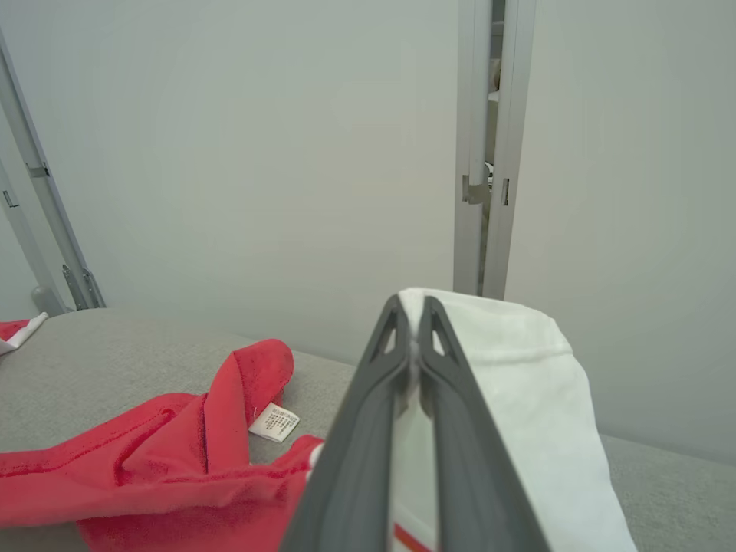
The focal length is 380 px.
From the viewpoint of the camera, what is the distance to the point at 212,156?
66.9 centimetres

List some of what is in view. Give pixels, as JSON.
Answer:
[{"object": "white cloth", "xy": [524, 398]}]

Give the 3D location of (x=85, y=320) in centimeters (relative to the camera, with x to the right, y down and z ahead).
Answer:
(-35.2, 5.6, 49.7)

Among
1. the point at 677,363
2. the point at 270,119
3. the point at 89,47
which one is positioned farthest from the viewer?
the point at 89,47

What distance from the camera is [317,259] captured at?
2.147 feet

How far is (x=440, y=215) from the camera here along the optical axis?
0.524 meters

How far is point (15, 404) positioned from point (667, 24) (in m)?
0.702

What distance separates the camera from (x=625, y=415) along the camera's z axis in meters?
0.512

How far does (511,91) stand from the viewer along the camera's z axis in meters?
0.427

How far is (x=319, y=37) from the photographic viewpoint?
0.504 meters

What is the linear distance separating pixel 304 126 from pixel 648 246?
19.13 inches

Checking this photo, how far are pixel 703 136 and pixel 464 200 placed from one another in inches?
10.48

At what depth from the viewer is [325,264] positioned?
0.651 metres

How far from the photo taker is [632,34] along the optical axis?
35.5cm

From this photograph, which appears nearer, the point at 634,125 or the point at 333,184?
the point at 634,125

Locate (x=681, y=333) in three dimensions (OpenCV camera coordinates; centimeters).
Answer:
(39.2, 7.3, 43.8)

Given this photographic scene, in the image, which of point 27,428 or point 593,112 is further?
point 593,112

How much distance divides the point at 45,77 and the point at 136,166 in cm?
26.7
